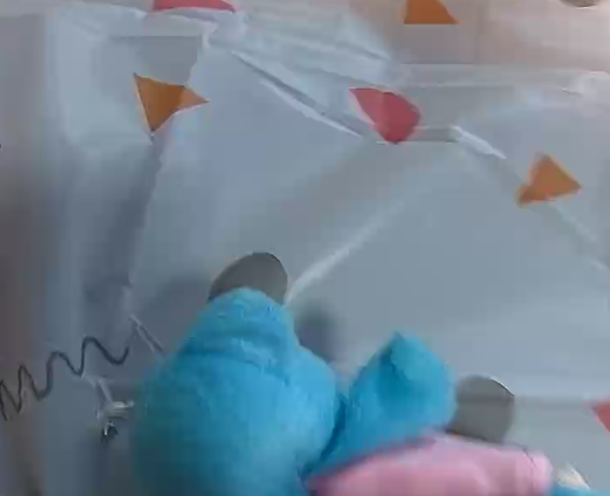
(1) Does the spot at 576,430 lie farther from the camera than the spot at 460,60?
Options: No | Yes
Solution: No
(2) How far would I have to move to get from the spot at 460,60 to the spot at 595,335 in a straight line?
Options: 23.1 cm | 13.9 cm | 8.3 cm
Solution: 13.9 cm
(3) How far away from the viewer does the spot at 542,103 sit?
Options: 20.5 cm | 12.0 cm
Solution: 20.5 cm
(4) What's the distance from my viewpoint to the spot at 595,335?
Options: 44.6 cm | 9.6 cm | 4.5 cm | 20.7 cm
Solution: 20.7 cm
(5) Is distance camera to the spot at 489,414 smaller than 27 cm?
Options: Yes | No
Solution: Yes
(6) What is the distance between the camera and the spot at 609,97?
Options: 20.6 cm | 41.1 cm
Solution: 20.6 cm
